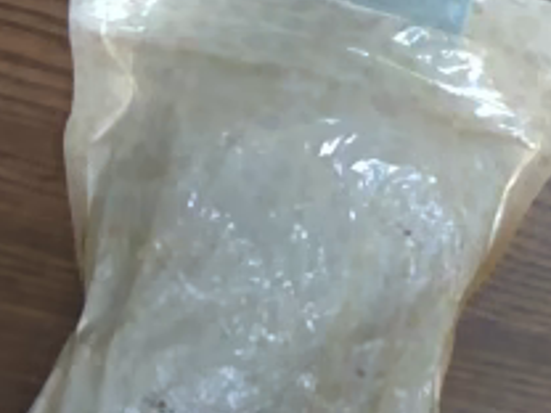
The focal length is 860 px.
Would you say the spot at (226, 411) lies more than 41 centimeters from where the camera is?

No

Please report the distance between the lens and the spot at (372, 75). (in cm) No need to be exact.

26 centimeters

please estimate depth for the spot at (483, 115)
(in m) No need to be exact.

0.26 meters

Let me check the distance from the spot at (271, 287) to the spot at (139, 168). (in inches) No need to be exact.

2 inches

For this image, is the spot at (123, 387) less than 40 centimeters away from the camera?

Yes

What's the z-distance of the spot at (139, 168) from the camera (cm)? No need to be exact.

26 centimeters

